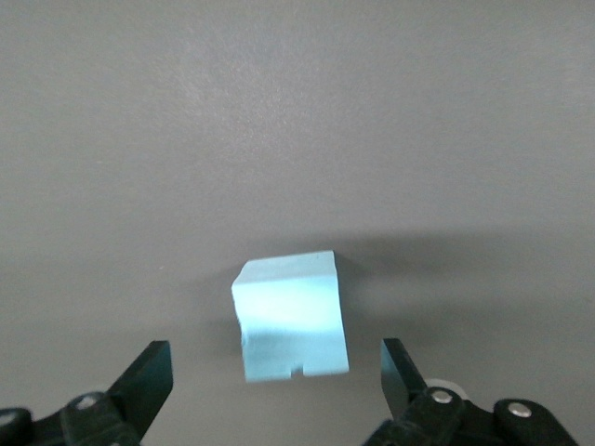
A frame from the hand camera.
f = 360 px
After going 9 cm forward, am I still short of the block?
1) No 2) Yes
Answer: 1
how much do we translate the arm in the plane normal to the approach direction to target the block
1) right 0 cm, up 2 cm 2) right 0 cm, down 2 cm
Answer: 1
